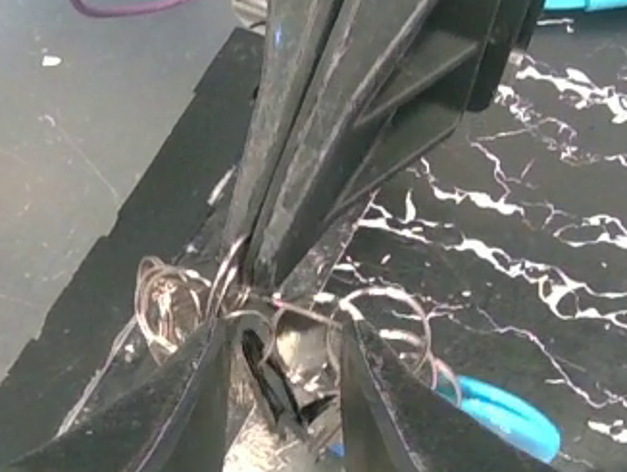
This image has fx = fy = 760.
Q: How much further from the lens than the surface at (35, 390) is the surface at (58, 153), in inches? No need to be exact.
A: approximately 3 in
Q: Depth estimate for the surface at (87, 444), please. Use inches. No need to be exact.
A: approximately 3 in
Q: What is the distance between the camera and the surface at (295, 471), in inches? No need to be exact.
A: approximately 17 in
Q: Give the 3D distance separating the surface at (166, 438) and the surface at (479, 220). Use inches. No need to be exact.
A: approximately 17 in
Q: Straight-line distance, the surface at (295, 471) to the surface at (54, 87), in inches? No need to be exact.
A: approximately 13 in
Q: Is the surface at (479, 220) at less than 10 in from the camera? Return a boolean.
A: false
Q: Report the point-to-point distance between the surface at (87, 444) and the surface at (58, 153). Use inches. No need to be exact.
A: approximately 19 in
